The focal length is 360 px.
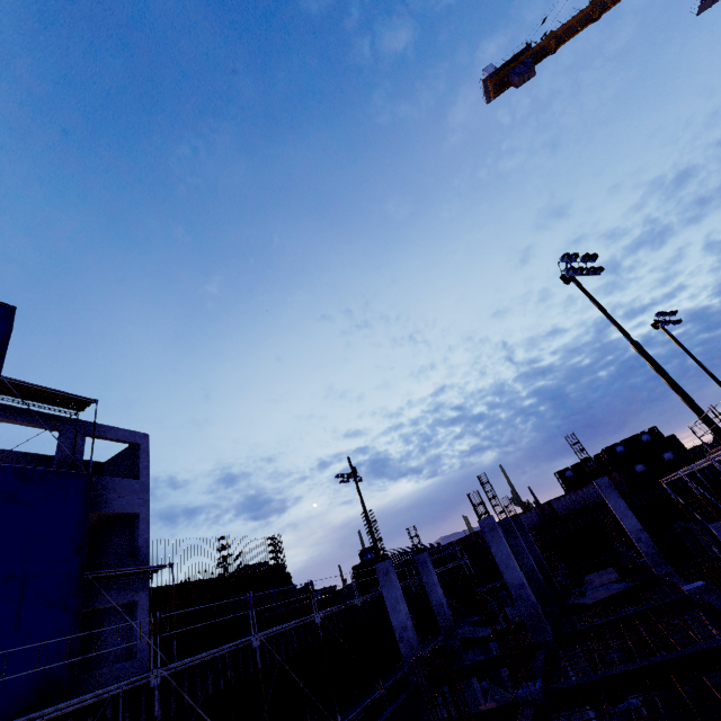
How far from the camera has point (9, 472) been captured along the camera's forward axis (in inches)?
540

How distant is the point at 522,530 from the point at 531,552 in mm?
1254

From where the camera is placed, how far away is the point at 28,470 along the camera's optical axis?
14273 mm

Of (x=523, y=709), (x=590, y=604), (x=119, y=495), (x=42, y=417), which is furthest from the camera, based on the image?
(x=119, y=495)

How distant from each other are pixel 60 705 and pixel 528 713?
1051 cm

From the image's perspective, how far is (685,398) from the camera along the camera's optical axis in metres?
16.4

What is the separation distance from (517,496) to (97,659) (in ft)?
164

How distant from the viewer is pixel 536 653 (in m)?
11.3

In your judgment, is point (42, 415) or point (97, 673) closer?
point (97, 673)

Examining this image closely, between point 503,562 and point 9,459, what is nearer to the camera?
point 503,562

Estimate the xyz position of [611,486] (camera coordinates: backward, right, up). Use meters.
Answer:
(-16.97, 11.80, -5.91)

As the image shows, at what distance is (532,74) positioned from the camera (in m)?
45.0

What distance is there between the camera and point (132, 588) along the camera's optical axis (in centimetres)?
1680

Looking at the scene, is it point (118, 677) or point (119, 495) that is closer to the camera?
point (118, 677)

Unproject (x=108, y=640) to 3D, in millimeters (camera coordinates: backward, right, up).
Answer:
(-17234, -12037, -13384)

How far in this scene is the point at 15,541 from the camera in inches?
506

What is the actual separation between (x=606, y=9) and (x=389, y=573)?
65559 mm

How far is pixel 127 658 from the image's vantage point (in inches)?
642

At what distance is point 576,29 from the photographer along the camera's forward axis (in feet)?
147

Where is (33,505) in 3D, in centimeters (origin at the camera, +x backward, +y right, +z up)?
(-1382, -1255, -555)

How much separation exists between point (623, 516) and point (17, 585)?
24.0 meters

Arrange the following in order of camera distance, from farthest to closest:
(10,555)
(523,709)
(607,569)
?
(607,569)
(10,555)
(523,709)

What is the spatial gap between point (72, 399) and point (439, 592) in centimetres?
2107
